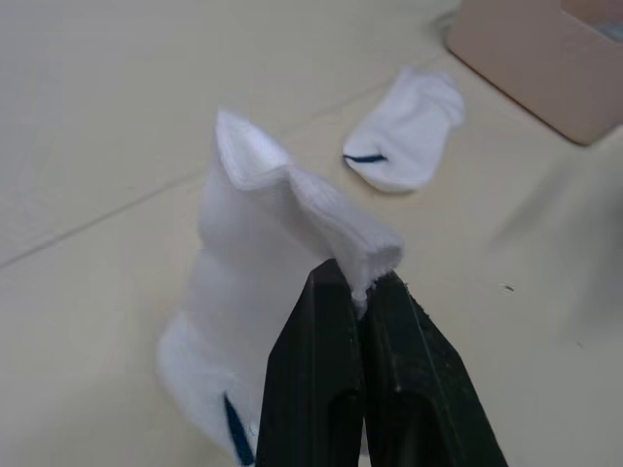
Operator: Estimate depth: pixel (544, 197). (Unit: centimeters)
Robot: It's about 35.1 cm away.
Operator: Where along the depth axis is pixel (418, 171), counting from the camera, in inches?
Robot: That's 13.1 in.
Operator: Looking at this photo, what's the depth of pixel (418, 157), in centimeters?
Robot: I'd say 34.6 cm.
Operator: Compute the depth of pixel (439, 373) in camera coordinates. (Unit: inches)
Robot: The depth is 2.4 in.
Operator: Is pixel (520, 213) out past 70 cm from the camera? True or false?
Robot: False
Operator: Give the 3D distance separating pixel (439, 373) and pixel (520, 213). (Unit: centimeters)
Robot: Estimated: 31.9 cm.
